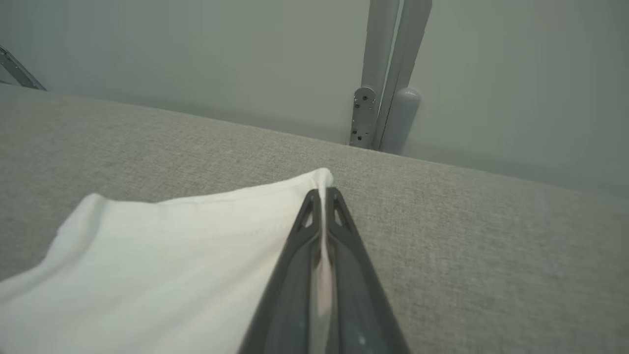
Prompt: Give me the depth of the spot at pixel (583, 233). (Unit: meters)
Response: about 0.127 m

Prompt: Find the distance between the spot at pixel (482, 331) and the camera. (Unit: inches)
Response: about 3.5 in

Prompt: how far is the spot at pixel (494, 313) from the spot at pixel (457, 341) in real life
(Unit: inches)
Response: about 0.8 in

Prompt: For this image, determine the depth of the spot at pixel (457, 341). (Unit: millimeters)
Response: about 88 mm

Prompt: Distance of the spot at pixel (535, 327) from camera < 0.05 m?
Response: no

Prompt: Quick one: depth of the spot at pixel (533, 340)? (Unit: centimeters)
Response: about 8.8 cm

